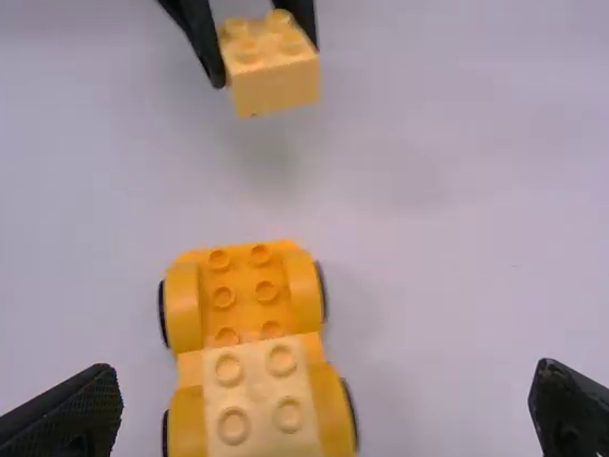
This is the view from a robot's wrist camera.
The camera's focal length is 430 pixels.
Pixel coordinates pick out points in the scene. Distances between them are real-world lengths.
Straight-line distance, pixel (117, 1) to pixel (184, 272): 24 centimeters.
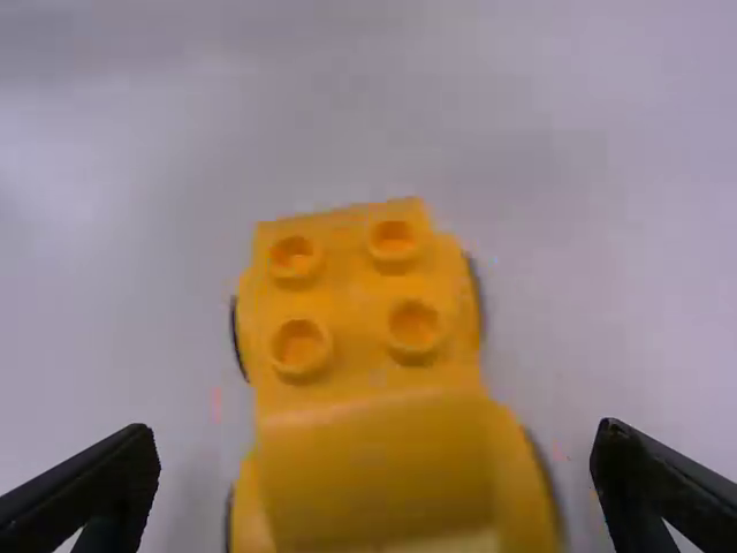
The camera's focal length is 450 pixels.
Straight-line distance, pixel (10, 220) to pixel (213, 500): 15 centimeters.
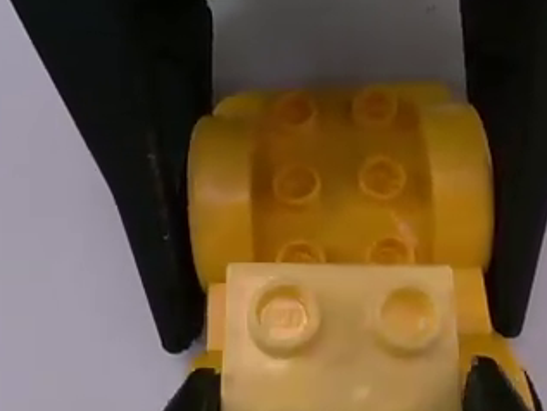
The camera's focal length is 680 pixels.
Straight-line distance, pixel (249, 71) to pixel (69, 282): 6 centimeters.
